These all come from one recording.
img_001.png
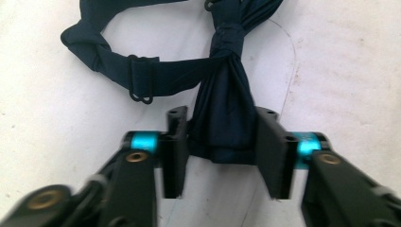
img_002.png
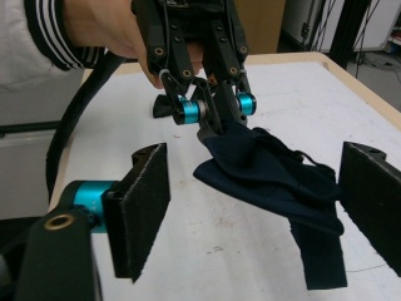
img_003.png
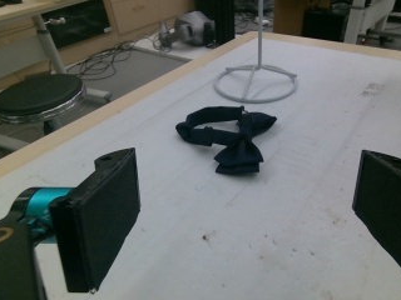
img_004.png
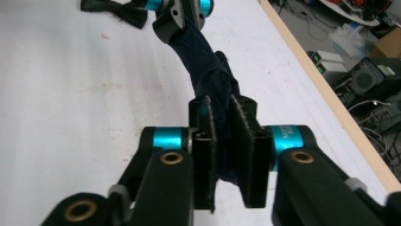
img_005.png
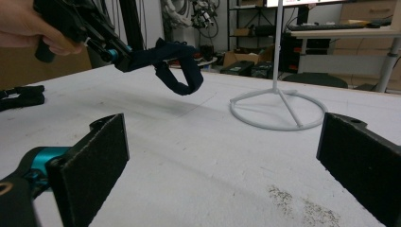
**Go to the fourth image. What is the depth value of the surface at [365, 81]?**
141.9 centimetres

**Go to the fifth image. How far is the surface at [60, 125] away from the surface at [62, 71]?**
180.0 centimetres

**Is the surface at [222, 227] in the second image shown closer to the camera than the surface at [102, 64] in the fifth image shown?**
yes

